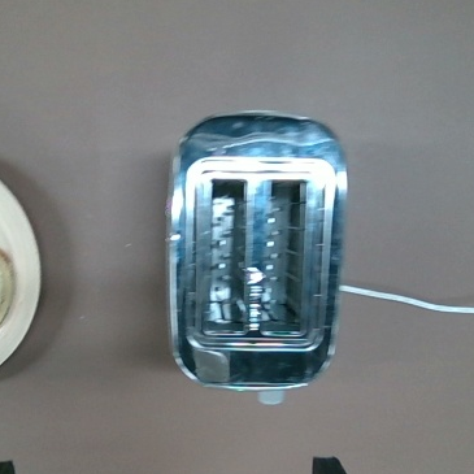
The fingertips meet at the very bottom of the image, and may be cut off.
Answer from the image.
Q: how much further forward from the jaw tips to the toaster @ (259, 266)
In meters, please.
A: 0.298 m along the approach axis.
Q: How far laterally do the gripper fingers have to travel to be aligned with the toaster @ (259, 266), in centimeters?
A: Looks like 6.9 cm to the right.
